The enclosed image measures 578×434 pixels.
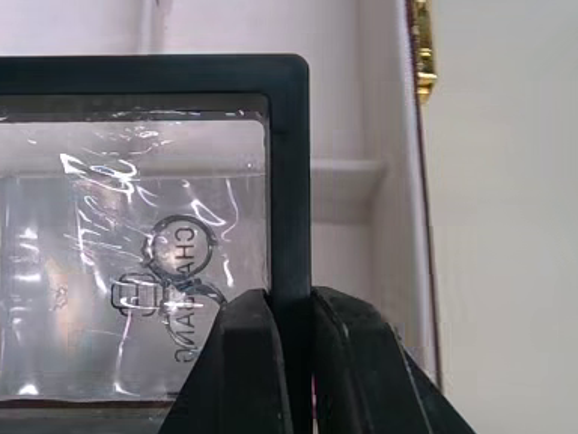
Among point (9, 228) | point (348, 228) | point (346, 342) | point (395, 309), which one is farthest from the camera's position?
point (348, 228)

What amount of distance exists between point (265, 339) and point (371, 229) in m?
0.131

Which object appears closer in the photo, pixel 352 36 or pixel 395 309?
pixel 395 309

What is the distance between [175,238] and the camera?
0.104 metres

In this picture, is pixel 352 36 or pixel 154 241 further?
pixel 352 36

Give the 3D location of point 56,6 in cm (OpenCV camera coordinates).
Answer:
(-9.0, -8.2, 22.7)

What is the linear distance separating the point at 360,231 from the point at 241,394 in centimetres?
14.3

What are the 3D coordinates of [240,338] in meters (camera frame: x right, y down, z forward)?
(-0.006, 0.016, 0.077)

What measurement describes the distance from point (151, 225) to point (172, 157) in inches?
0.50

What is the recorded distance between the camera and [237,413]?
0.063 metres

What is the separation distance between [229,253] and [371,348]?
0.037 meters

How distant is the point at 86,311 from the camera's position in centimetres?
10.2

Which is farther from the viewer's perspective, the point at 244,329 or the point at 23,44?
the point at 23,44

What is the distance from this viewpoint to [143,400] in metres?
0.101

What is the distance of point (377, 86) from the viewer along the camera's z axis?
0.653ft

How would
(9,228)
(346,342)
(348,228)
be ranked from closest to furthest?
(346,342), (9,228), (348,228)

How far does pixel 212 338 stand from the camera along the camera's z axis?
0.082 m

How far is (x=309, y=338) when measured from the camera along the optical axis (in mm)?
96

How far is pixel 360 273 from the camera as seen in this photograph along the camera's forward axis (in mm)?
200

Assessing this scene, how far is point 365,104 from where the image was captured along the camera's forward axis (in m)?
0.218

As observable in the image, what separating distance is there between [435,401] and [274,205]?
0.042m

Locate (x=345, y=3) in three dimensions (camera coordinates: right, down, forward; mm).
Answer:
(22, -83, 240)

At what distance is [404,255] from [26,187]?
0.098 metres
